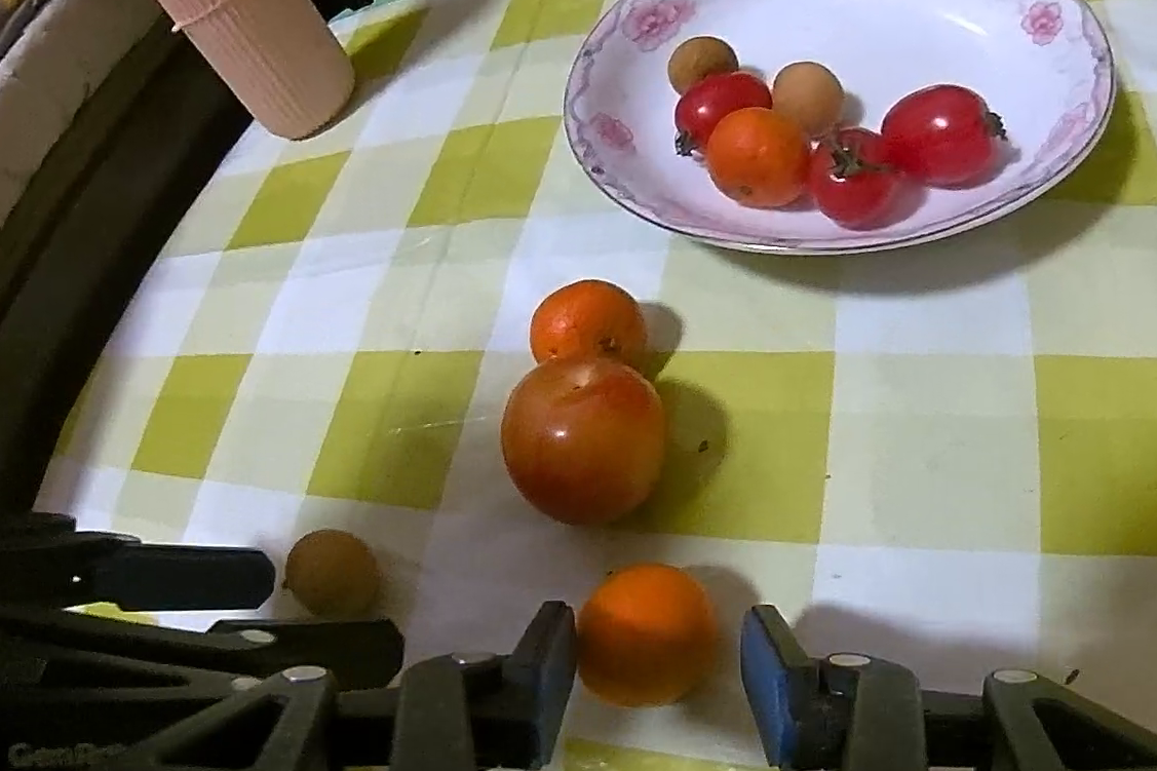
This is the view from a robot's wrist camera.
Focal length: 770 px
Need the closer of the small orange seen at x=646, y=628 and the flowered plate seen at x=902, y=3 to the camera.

small orange

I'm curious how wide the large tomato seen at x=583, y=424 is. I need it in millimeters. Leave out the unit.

42

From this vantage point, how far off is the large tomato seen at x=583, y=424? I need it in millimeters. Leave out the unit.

180

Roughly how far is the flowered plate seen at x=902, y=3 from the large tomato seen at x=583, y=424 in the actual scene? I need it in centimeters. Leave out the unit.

21.2

